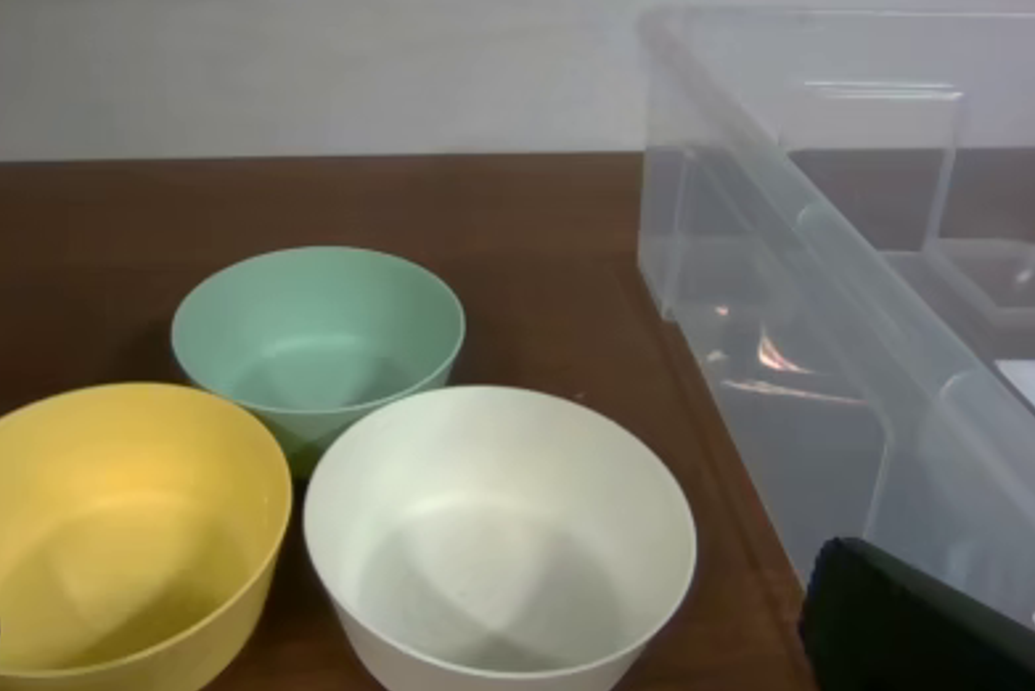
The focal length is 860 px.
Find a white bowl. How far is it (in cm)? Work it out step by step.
Position in the image: (498, 525)
Endpoints: (380, 679), (597, 416)
Size in pixels = sqrt((597 - 380)**2 + (679 - 416)**2) = 341 px
Actual size ~ 11.5 cm
Distance = focal length * actual size / size in pixels = 860 * 11.5 / 341 = 29.0 cm
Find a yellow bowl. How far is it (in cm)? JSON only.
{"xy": [112, 496], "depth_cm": 32.2}
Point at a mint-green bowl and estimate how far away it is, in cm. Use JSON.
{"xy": [316, 332], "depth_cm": 41.6}
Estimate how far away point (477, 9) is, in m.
0.57
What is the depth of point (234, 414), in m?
0.30
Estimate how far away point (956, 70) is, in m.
0.44
